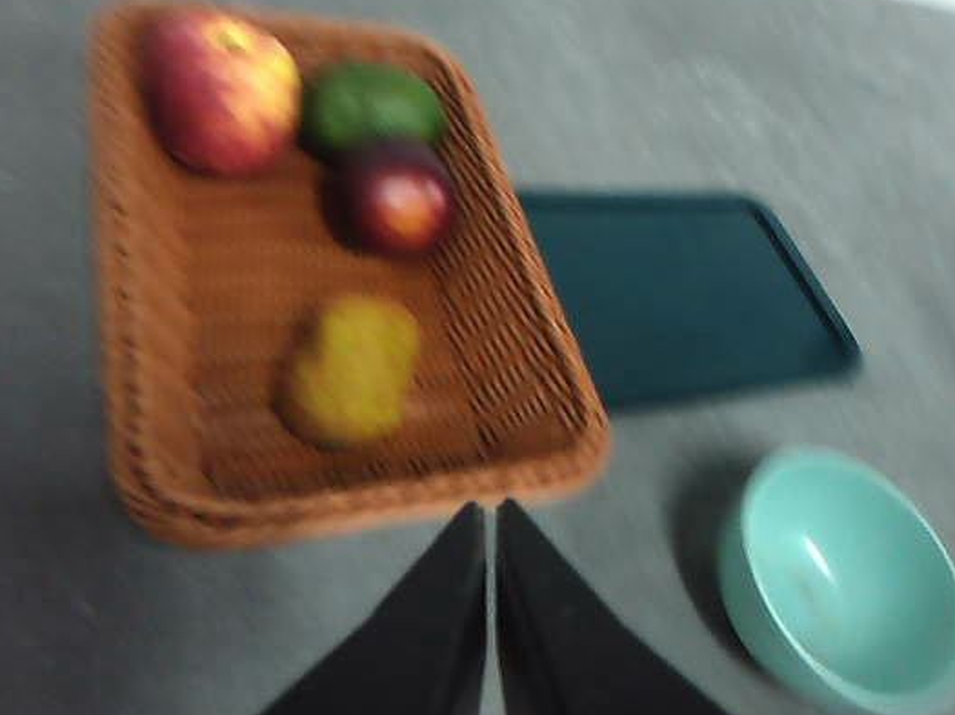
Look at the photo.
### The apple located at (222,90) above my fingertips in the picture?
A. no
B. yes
B

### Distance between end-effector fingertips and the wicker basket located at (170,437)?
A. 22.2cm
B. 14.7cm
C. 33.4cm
A

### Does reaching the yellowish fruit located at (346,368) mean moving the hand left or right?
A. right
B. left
B

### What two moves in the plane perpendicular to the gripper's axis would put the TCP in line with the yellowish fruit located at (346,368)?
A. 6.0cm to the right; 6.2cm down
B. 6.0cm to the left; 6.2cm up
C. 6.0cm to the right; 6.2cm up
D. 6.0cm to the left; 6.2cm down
D

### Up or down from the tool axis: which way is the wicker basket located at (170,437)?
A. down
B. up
A

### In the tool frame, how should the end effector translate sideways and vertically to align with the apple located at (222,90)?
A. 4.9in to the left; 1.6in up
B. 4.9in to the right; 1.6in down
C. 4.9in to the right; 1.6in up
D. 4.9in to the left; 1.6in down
A

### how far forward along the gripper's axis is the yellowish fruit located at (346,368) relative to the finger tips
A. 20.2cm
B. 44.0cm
A

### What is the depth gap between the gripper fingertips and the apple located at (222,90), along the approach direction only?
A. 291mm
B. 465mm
A

